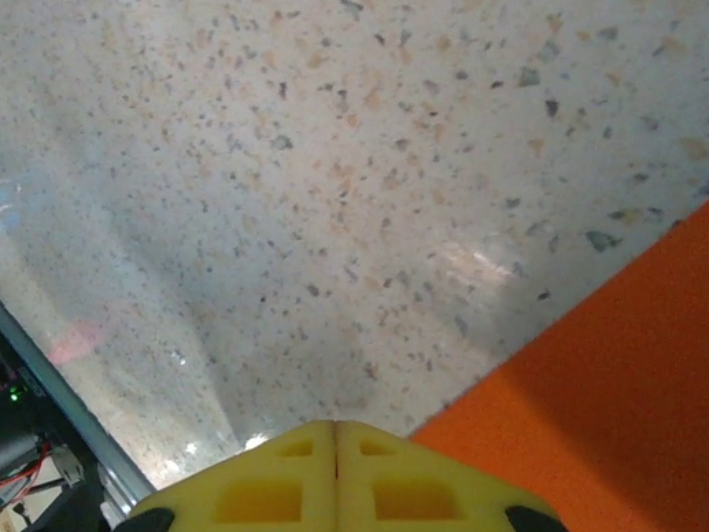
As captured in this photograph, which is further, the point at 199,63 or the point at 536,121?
the point at 199,63

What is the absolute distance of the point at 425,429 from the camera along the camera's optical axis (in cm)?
12.4

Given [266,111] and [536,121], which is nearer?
[536,121]

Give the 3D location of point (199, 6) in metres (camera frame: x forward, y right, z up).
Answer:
(0.125, -0.037, 0.063)

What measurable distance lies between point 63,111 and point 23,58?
36 mm

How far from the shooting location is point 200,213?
0.158 m

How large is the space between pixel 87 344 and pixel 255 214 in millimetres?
201

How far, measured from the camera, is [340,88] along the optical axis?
4.15 inches

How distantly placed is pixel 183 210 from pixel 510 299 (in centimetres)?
10.9

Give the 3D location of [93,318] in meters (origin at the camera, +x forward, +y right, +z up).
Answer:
(0.264, -0.131, -0.027)

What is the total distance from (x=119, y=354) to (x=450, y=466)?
22.2 cm

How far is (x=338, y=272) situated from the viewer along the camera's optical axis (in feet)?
0.411

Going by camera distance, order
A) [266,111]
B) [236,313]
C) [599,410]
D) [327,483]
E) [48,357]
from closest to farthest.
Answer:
[327,483] → [599,410] → [266,111] → [236,313] → [48,357]

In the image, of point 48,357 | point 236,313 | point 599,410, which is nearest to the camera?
point 599,410

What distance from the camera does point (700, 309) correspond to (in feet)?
0.248

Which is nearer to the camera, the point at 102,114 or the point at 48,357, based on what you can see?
the point at 102,114

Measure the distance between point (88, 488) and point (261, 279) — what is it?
0.095 metres

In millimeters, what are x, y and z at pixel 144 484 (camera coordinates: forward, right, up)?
(305, -120, -126)

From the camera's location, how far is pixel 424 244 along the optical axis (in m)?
0.105

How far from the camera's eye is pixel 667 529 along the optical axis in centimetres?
9.0

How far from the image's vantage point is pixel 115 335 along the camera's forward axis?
24.9 centimetres

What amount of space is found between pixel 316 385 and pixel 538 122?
0.094 m

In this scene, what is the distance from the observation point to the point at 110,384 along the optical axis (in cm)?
28.4
